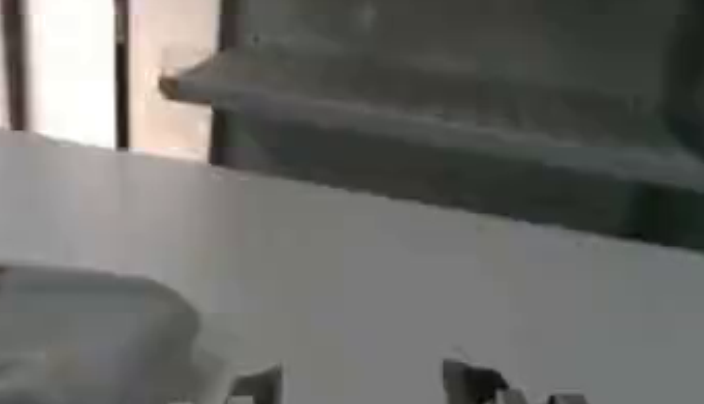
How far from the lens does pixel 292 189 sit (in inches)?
21.32

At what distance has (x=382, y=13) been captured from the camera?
1.419m

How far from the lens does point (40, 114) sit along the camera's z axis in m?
1.933

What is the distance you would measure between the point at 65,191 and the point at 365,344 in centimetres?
26.5

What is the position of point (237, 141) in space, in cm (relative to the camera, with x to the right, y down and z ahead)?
(-25.7, -13.2, 155.1)

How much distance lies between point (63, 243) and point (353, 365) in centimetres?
20.3

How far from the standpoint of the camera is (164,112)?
1.793m

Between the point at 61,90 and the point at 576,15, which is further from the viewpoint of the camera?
the point at 61,90

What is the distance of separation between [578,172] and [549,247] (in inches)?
38.51

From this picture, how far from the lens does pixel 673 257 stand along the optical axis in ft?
1.641

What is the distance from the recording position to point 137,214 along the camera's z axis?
1.529 feet

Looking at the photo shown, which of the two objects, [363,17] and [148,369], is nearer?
[148,369]

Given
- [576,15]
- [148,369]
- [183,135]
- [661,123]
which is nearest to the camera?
[148,369]

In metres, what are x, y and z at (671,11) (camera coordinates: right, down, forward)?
(0.603, -0.357, 1.308)

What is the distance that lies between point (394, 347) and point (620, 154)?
0.780 meters

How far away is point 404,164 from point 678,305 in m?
1.067

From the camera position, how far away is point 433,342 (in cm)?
36.0

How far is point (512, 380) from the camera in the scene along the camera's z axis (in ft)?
1.109

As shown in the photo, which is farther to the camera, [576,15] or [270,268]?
[576,15]

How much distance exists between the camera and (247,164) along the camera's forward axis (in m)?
1.554

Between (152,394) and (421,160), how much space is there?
1215mm

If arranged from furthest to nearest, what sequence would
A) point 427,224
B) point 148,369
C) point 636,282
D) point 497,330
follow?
point 427,224 → point 636,282 → point 497,330 → point 148,369

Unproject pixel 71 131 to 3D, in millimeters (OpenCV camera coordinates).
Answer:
(-784, -194, 1927)
